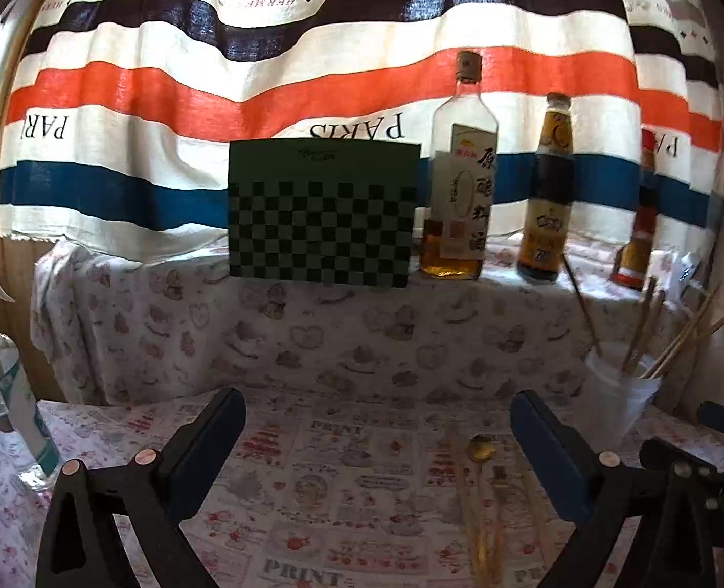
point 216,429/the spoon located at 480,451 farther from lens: the spoon located at 480,451
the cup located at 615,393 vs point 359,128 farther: point 359,128
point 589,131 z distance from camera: 265 mm
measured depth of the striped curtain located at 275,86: 287 mm
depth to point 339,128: 358 mm
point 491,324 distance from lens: 317 mm
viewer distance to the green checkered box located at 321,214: 266 mm
